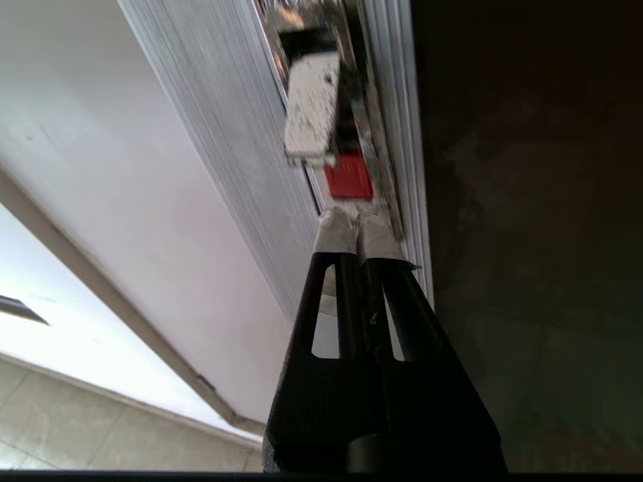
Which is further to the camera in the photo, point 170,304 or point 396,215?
point 170,304

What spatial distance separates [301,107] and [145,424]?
1829 millimetres

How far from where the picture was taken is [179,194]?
22.67 inches

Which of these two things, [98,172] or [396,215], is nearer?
[396,215]

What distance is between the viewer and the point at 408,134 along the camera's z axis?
4.84 inches

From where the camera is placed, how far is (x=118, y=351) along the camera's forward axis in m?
1.191

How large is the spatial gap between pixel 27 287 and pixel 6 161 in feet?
1.521

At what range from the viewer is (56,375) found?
1.833 m

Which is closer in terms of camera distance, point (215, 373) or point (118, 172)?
point (118, 172)

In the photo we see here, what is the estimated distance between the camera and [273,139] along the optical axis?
13.9cm

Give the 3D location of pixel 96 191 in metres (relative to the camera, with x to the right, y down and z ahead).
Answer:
(-0.340, -0.074, 0.648)

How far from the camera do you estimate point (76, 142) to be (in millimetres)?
569

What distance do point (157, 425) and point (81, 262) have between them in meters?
1.017

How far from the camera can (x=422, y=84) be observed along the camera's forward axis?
11.7cm

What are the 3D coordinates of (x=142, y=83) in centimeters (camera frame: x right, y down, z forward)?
(-18.7, -16.4, 44.6)

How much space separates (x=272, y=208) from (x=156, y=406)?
1.681 meters

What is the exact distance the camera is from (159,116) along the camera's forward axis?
0.475 metres

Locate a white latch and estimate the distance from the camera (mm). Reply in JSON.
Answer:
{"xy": [310, 110], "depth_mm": 105}
